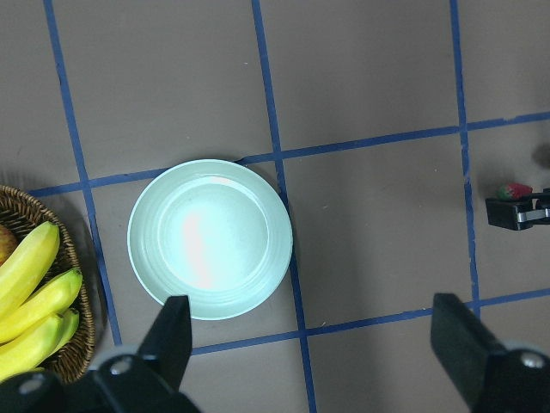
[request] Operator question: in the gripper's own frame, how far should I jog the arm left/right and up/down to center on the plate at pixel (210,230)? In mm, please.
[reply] left by 107, then down by 63
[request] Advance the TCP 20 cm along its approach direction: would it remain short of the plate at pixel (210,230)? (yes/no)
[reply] yes
